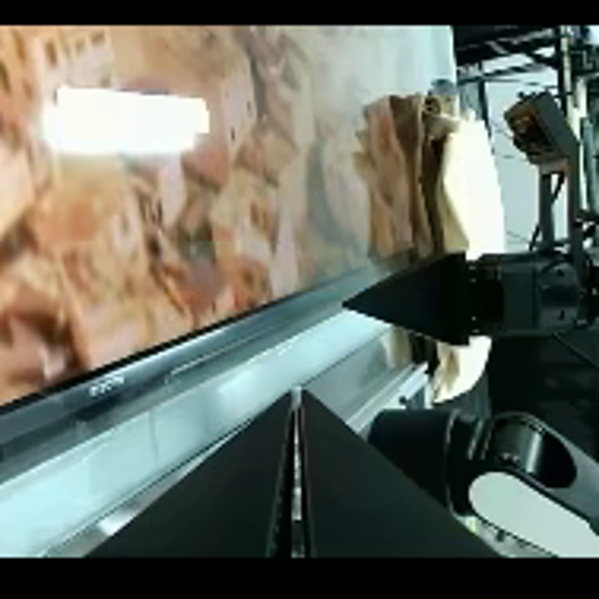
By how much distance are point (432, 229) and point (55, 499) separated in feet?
2.038

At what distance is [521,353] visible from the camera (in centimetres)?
158.6

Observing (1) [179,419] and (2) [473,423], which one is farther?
(2) [473,423]

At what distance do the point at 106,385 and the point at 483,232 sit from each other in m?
0.600

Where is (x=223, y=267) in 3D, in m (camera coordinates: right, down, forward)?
(-0.053, -0.022, 0.527)

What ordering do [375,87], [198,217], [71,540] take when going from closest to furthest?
[71,540] < [198,217] < [375,87]

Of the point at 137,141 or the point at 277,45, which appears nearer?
the point at 137,141

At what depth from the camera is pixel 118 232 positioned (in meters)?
0.430

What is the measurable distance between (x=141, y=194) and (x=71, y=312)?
9.3 cm

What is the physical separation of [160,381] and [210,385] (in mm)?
43

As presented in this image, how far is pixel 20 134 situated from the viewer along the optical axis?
367 mm

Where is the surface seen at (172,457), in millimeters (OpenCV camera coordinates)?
(-74, 92, 441)

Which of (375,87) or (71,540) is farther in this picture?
(375,87)

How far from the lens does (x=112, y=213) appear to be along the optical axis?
42.6 centimetres

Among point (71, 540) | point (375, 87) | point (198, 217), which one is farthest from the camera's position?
point (375, 87)

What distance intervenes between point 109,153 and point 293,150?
23.6cm

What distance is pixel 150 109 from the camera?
18.20 inches

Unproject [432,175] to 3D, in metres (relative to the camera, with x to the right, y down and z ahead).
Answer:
(0.153, -0.143, 0.879)

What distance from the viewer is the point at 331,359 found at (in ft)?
2.187

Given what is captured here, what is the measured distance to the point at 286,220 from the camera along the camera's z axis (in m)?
0.617

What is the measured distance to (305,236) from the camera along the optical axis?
646mm

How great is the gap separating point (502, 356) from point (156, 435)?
128.1 cm

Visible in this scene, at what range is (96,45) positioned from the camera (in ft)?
1.381
